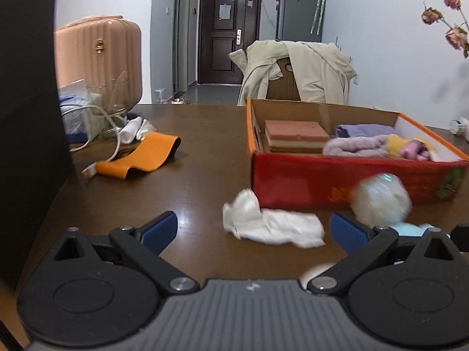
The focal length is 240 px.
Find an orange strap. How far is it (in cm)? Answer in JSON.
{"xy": [141, 159], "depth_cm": 32.6}
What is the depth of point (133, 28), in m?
0.45
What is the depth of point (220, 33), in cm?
414.8
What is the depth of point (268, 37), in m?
4.13
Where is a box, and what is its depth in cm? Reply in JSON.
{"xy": [320, 183], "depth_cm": 24.3}
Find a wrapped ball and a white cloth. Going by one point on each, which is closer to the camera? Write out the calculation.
Wrapped ball: at (380, 202), depth: about 20.4 cm
White cloth: at (272, 225), depth: about 22.6 cm
Compare the depths: 20.4 < 22.6
Answer: wrapped ball
